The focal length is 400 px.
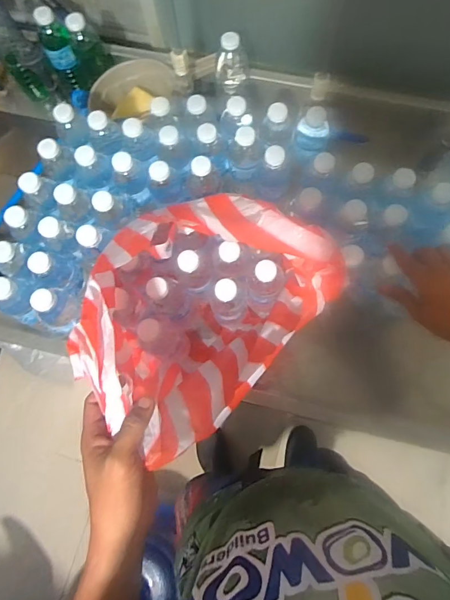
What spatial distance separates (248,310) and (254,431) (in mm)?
847

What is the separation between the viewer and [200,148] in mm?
684

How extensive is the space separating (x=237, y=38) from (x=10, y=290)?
553mm

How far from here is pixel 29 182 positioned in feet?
2.055

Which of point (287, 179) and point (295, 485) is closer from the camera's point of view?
point (295, 485)

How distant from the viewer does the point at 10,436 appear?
1708 millimetres

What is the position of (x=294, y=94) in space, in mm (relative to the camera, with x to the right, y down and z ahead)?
(141, -420, 795)

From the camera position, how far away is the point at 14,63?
78.5 centimetres

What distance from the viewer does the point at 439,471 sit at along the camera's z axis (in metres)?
1.499

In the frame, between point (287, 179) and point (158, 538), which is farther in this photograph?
point (158, 538)

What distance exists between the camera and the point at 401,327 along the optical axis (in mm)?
759

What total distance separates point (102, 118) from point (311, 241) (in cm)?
43.8

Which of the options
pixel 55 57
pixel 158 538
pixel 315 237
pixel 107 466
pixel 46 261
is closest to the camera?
pixel 107 466

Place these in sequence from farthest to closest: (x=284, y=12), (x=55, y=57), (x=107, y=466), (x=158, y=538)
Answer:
(x=158, y=538)
(x=284, y=12)
(x=55, y=57)
(x=107, y=466)

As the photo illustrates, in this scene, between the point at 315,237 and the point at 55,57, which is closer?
the point at 315,237

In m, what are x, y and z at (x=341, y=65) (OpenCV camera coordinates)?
(0.269, -0.544, 0.896)

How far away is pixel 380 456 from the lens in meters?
1.594

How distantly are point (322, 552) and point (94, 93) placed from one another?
82.6 centimetres

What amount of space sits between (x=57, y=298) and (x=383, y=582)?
56.5cm

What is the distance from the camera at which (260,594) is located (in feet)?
1.118

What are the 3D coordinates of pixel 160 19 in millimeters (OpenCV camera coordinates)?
(-132, -576, 795)

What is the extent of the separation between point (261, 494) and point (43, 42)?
0.840 m

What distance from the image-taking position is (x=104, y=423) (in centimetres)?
42.9
